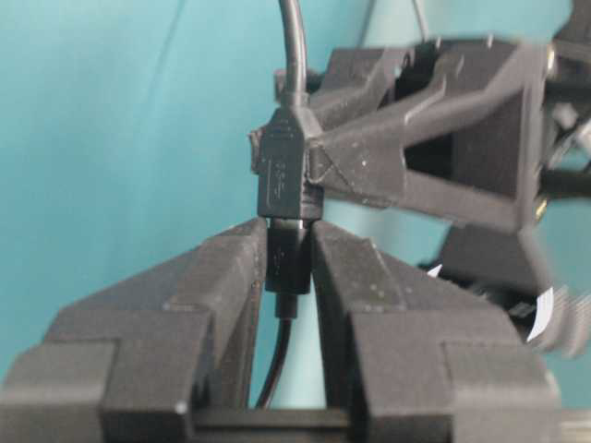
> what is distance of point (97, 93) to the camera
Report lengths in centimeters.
It's roughly 28.3 centimeters from the lens.
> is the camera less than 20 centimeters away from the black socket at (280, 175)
Yep.
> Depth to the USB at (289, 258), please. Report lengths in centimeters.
The depth is 16.0 centimeters.
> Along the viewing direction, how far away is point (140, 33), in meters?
It's 0.294 meters away.
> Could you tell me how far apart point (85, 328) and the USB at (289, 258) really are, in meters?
It's about 0.086 meters.
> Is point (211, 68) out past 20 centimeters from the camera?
Yep.
